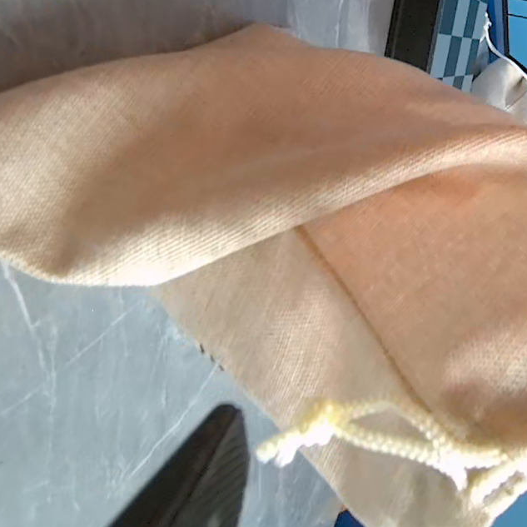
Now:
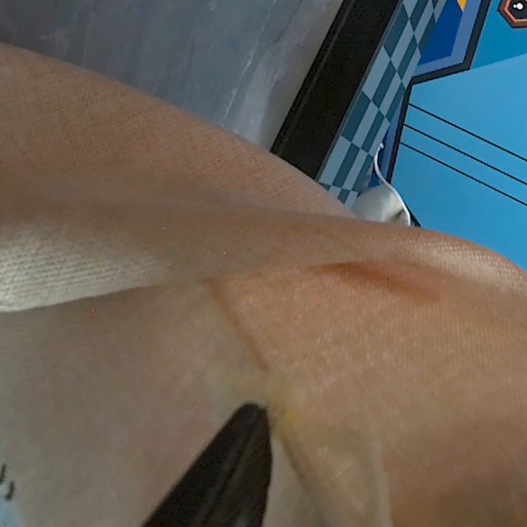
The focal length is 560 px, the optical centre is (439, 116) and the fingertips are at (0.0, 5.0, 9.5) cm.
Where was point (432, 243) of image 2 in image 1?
[481, 139]
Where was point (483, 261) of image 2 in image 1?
out of view
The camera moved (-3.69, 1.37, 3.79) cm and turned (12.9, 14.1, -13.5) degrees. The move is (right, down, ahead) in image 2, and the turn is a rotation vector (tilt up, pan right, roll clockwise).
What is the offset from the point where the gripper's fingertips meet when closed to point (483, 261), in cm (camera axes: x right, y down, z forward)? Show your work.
In image 1: out of view, so can't triangulate
Depth by eye ≈ 13.1 cm
Right of the camera ≈ 1.0 cm
Down from the camera ≈ 3.2 cm
Offset = (right, down, depth) - fingertips = (1.0, 3.2, 13.1) - (0.0, 5.0, 9.5) = (1.0, -1.8, 3.6) cm
Would the fingertips close on that exact spot? no
